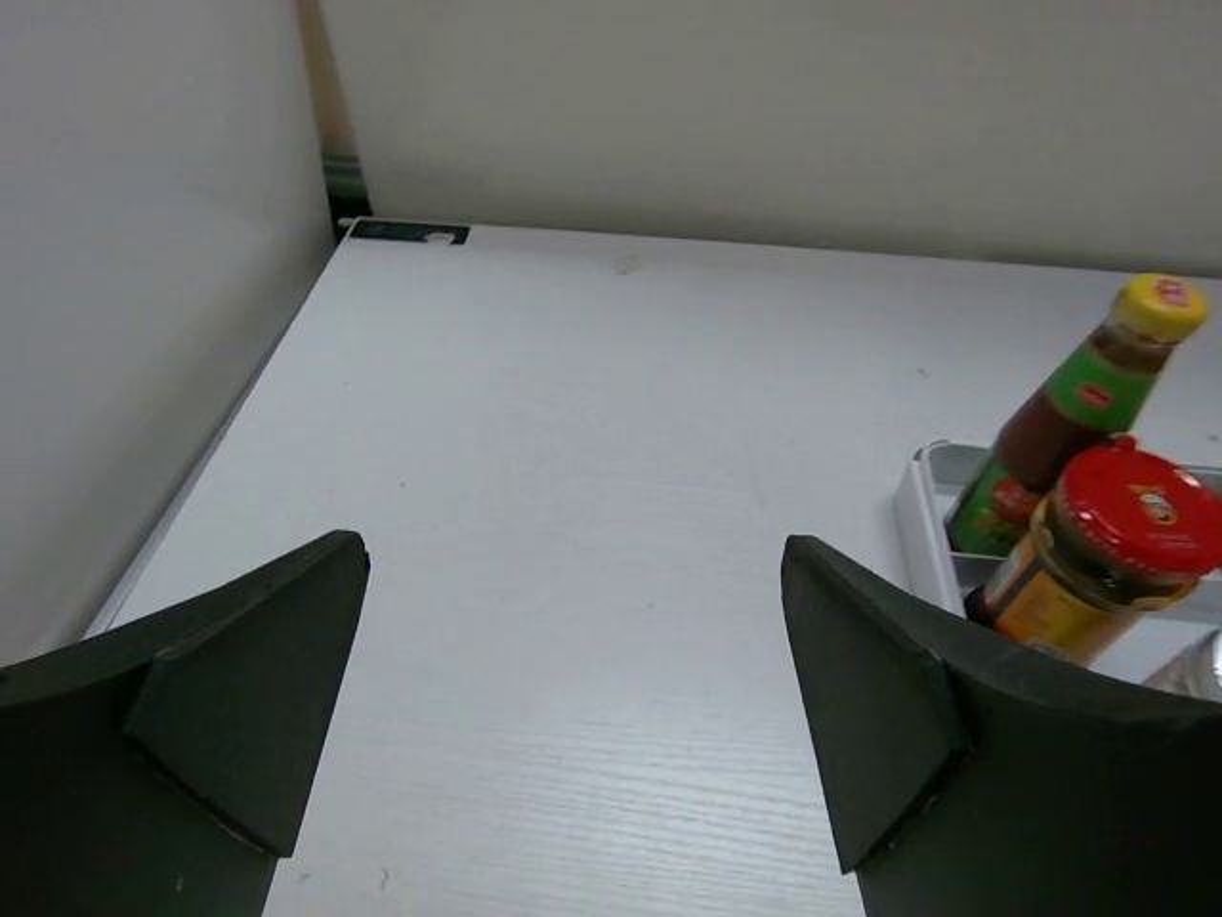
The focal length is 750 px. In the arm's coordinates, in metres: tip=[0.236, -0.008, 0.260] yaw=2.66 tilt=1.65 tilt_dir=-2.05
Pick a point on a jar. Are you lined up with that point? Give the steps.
Jar: pixel (1108, 554)
Spot straight below the gripper: (560, 896)
Gap right in the picture ~ 0.217 m
Gap up in the picture ~ 0.090 m
Picture right, in the arm's axes = (cos(yaw), sin(yaw)) = (cos(2.66), sin(2.66)) = (-0.886, 0.463)
Picture up, in the arm's axes = (-sin(yaw), cos(yaw)) = (-0.463, -0.886)
Move = gap right * picture right + gap up * picture up = 0.217 * (-0.886, 0.463) + 0.090 * (-0.463, -0.886) = (-0.234, 0.021) m
New position = tip + move = (0.236, -0.008) + (-0.234, 0.021) = (0.002, 0.013) m
Length of the move = sqrt((-0.234)**2 + 0.021**2) = 0.235 m
Lined up (within 0.02 m)? 0.235 >= 0.02, so no
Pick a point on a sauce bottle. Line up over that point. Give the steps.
Sauce bottle: pixel (1079, 402)
Spot straight below the gripper: (560, 896)
Gap right in the picture ~ 0.236 m
Gap up in the picture ~ 0.171 m
Picture right, in the arm's axes = (cos(yaw), sin(yaw)) = (cos(2.66), sin(2.66)) = (-0.886, 0.463)
Picture up, in the arm's axes = (-sin(yaw), cos(yaw)) = (-0.463, -0.886)
Move = gap right * picture right + gap up * picture up = 0.236 * (-0.886, 0.463) + 0.171 * (-0.463, -0.886) = (-0.288, -0.042) m
New position = tip + move = (0.236, -0.008) + (-0.288, -0.042) = (-0.052, -0.050) m
Length of the move = sqrt((-0.288)**2 + (-0.042)**2) = 0.291 m
Already lined up (within 0.02 m)? 0.291 >= 0.02, so no
